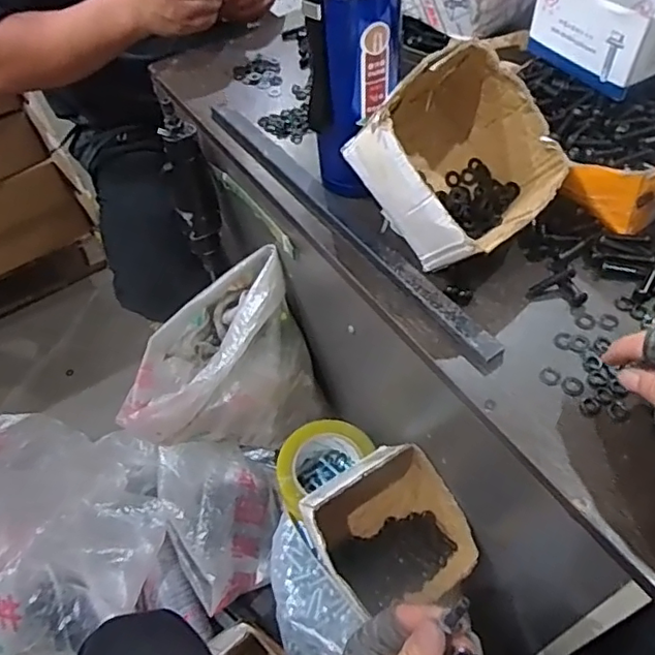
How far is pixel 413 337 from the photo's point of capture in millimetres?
480

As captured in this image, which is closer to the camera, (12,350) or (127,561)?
(127,561)

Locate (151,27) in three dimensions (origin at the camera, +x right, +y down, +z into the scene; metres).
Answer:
(-0.236, -0.402, 0.792)

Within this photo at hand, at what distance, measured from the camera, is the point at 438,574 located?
60.3 cm

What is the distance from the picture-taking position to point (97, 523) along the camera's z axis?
0.831 meters

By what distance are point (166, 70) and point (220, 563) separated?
2.223ft

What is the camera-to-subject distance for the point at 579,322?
47.1cm

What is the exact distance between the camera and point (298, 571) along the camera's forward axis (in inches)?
27.81

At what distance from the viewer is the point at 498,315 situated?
48.0 cm

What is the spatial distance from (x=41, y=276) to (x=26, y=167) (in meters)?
0.266

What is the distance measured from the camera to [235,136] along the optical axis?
2.134ft

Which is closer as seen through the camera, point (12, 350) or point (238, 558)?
point (238, 558)

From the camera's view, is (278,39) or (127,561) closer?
(278,39)

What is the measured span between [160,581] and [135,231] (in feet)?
1.764

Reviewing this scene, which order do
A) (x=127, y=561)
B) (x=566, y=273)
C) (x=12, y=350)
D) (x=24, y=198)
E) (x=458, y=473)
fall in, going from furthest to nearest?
(x=12, y=350)
(x=24, y=198)
(x=127, y=561)
(x=458, y=473)
(x=566, y=273)

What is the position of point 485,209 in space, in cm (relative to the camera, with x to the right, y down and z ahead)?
(13.7, -10.3, 51.5)

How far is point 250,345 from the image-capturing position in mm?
695

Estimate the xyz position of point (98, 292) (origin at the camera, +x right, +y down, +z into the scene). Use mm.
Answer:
(-539, -82, 1393)

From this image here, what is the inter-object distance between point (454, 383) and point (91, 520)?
0.607 metres

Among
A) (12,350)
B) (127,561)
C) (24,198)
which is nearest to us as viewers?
(127,561)

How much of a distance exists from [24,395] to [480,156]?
106.6cm

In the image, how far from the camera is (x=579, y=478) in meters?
0.394

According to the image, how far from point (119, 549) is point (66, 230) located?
0.720 m
